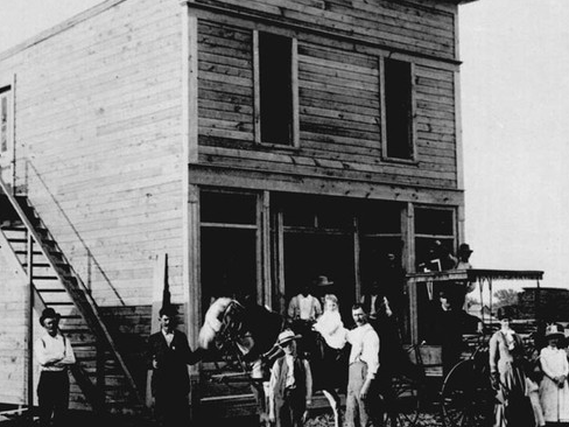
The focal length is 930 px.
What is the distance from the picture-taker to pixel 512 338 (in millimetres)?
13454

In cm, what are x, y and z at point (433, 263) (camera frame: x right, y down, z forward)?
(298, 99, 1848)

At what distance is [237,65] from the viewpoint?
17627 mm

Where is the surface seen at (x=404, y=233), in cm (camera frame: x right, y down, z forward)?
(262, 45, 2026)

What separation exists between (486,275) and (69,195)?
9210mm

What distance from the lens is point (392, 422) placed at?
1303 centimetres

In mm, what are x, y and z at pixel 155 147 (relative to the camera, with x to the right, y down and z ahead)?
(-2412, -1240, 17580)

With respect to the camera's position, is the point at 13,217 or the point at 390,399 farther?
the point at 13,217

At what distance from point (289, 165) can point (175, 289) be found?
3.39 m

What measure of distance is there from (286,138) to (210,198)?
2.23m

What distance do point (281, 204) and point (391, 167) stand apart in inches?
120

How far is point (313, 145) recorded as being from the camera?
1870 cm

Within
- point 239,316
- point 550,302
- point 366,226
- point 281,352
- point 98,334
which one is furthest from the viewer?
point 550,302

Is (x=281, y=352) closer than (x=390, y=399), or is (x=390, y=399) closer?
(x=281, y=352)

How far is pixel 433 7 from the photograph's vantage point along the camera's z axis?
21166mm

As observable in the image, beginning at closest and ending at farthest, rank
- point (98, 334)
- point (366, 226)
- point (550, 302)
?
point (98, 334) → point (366, 226) → point (550, 302)

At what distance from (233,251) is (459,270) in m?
4.46

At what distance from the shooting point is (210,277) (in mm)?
17286

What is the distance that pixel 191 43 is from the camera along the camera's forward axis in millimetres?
16901

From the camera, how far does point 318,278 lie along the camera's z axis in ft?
57.4

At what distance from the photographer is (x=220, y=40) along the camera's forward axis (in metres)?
17.4

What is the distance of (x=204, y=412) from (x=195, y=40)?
21.8 ft
